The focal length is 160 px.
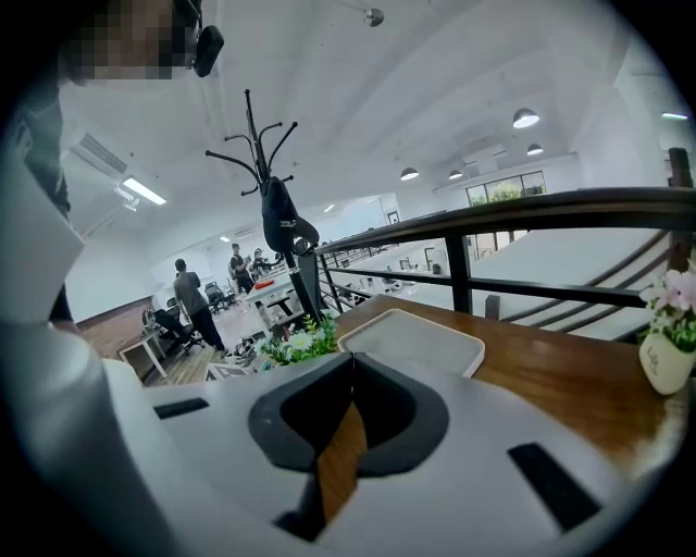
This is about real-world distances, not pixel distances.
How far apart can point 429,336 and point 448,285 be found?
263 millimetres

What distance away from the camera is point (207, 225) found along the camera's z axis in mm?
3154

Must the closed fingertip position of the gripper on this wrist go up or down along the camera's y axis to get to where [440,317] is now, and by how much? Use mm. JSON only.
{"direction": "down", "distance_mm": 73}

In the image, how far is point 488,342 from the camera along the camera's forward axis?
289 mm

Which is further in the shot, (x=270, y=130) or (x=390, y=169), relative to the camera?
(x=390, y=169)

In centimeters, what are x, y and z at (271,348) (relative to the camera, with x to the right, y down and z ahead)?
(-15.8, 14.4, 28.4)

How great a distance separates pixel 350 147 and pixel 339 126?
2.474ft

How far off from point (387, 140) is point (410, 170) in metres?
1.014

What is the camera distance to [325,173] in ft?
12.405

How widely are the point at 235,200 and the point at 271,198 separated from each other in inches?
158.63

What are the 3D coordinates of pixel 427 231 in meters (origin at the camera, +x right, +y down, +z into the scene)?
(0.252, -0.146, 0.514)

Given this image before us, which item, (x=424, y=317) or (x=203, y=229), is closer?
(x=424, y=317)

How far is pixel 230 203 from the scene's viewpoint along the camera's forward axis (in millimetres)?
3214

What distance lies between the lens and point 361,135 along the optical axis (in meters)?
3.276

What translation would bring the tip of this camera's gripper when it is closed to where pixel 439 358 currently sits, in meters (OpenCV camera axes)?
(0.187, 0.120, 0.188)

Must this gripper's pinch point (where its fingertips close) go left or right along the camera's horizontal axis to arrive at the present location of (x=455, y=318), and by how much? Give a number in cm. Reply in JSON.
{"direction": "right", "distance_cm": 29.9}

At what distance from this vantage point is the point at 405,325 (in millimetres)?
439

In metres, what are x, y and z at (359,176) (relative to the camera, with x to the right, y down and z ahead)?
(0.186, -2.735, 4.189)

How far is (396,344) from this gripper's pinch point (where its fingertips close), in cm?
31.9

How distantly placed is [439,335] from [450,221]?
0.323m

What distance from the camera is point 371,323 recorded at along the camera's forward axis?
49.6cm

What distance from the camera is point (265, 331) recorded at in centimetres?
182.0

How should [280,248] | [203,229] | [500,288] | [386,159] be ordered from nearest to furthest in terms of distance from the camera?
[500,288] → [280,248] → [203,229] → [386,159]

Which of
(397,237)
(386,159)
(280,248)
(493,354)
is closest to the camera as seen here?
(493,354)

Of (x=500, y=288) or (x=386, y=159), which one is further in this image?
(x=386, y=159)

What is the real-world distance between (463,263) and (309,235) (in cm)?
57.4

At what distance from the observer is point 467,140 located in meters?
3.235
